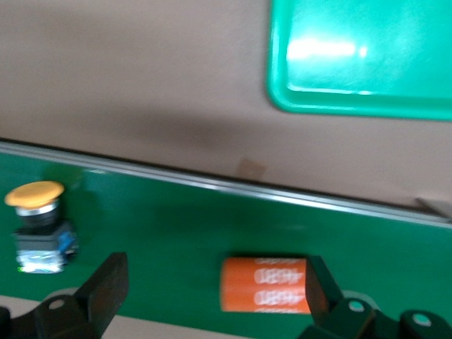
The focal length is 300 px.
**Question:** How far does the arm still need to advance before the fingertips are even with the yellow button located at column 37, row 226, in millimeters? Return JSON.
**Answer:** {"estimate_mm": 99}

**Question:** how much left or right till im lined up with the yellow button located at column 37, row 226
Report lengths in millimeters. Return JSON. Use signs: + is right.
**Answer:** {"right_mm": -164}

